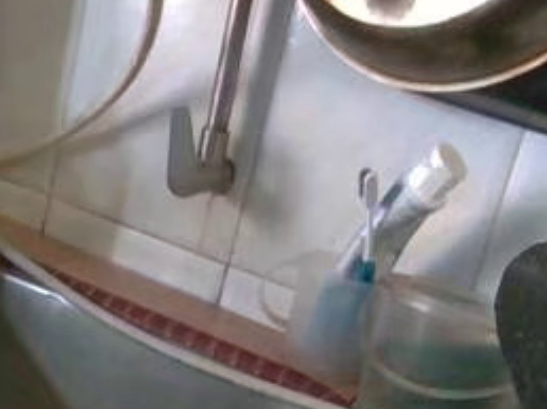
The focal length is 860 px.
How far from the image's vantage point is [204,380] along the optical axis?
2.069 feet

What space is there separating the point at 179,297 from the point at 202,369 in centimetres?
10.9

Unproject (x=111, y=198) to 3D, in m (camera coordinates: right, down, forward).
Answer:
(-0.146, -0.006, 0.757)

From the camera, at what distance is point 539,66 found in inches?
21.80

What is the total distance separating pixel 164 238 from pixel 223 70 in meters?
0.162

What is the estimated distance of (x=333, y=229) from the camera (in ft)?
2.230

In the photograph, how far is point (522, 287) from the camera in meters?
0.101

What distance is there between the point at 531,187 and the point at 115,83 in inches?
13.96

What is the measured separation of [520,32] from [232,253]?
0.957 feet

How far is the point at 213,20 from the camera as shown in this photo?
700 millimetres

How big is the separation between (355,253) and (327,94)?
13.8cm

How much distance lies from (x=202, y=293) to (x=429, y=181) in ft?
0.817

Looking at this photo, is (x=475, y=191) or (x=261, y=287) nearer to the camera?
(x=475, y=191)

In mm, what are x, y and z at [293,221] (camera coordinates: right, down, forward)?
(15, 14, 691)

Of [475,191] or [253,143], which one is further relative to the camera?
[253,143]

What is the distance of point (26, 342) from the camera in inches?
27.41

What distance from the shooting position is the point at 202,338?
25.82 inches

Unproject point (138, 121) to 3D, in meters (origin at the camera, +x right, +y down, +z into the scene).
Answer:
(-0.118, -0.072, 0.738)

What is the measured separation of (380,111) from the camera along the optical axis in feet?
2.148

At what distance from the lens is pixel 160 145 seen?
733 mm

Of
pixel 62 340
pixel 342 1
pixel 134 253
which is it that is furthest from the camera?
pixel 134 253

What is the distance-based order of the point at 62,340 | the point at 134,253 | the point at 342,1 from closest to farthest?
the point at 342,1, the point at 62,340, the point at 134,253

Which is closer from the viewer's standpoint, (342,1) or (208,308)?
(342,1)
